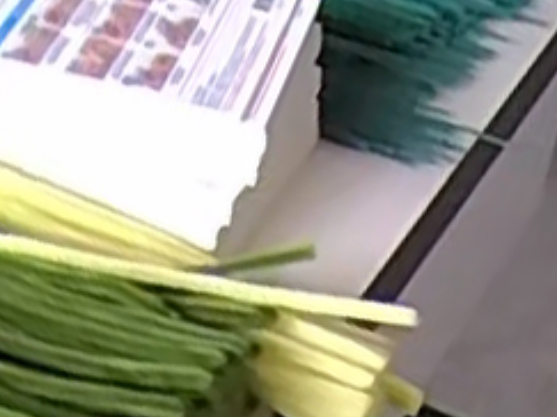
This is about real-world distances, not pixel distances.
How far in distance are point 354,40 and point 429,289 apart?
0.635m

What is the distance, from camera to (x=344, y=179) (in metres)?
0.716

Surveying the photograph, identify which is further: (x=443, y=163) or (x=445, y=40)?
(x=445, y=40)

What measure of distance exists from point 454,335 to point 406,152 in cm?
68.9

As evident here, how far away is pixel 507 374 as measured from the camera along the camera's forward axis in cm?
136.9

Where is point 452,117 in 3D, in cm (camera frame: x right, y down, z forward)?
(8.6, -4.5, 73.4)

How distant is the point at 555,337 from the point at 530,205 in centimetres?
12.9

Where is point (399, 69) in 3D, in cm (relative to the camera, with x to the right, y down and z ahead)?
(6.1, -7.0, 74.7)

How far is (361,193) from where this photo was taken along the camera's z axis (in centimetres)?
71.9

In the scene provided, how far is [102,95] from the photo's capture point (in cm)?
62.6

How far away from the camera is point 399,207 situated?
715 millimetres

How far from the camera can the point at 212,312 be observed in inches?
21.46

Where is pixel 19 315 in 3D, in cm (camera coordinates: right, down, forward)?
(-9.3, 3.8, 53.0)

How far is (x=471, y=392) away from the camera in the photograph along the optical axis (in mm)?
1360

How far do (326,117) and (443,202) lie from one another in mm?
74

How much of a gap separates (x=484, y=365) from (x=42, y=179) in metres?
0.814

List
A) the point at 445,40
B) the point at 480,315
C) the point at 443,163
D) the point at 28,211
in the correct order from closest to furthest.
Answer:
the point at 28,211 → the point at 443,163 → the point at 445,40 → the point at 480,315

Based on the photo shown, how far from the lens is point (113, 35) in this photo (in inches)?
25.67

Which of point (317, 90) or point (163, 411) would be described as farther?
point (317, 90)

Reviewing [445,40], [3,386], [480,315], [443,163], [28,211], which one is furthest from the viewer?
[480,315]

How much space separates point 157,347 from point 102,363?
0.071ft

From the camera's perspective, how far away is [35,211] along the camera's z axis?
61.3cm

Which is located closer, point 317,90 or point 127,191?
point 127,191
